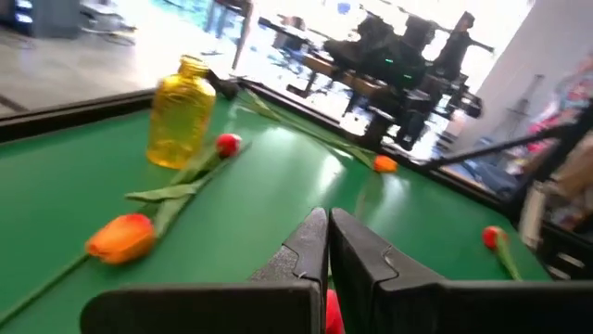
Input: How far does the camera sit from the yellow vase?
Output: 33.6 cm
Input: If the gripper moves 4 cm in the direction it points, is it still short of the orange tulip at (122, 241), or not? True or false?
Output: True
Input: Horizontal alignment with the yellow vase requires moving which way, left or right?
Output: Left
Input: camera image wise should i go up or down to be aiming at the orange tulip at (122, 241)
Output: Down
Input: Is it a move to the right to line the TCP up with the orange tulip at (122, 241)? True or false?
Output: False
